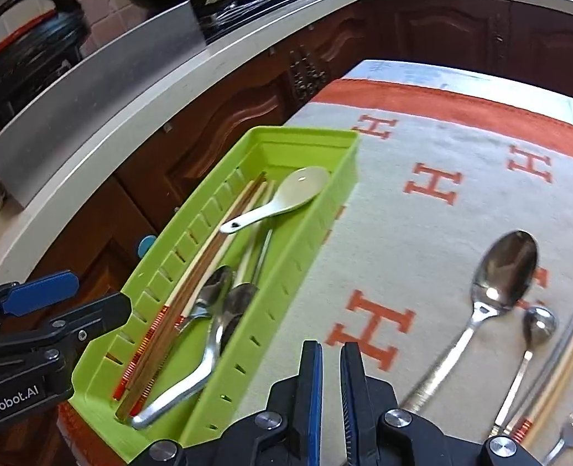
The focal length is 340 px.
> How far is the spot at pixel (85, 32) from me, looking through this camera?
Options: 69.1cm | 42.0cm
42.0cm
> How far is the spot at pixel (235, 393) from me, looking through this camera?
Options: 34.6cm | 19.4cm | 61.7cm | 110.1cm
19.4cm
> How far is the spot at pixel (265, 189) from me, looking through this camera?
Options: 33.0cm | 16.5cm
33.0cm
> How far is the spot at pixel (104, 379) from me, looking through this camera?
Options: 22.1cm | 32.7cm
22.1cm
> How far is the spot at pixel (541, 125) from me, looking through this camera?
Options: 20.1cm | 13.5cm | 29.9cm
29.9cm
> How far is the spot at pixel (533, 208) from me, looking through this camera?
Options: 41.9cm | 137.2cm | 75.8cm | 23.2cm
23.2cm
> does the camera sit more than 40cm from the spot at pixel (445, 300)
Options: Yes | No
No
> how far between the spot at pixel (265, 189) and the spot at pixel (533, 208)
Options: 42.8cm | 14.4cm | 24.8cm
24.8cm
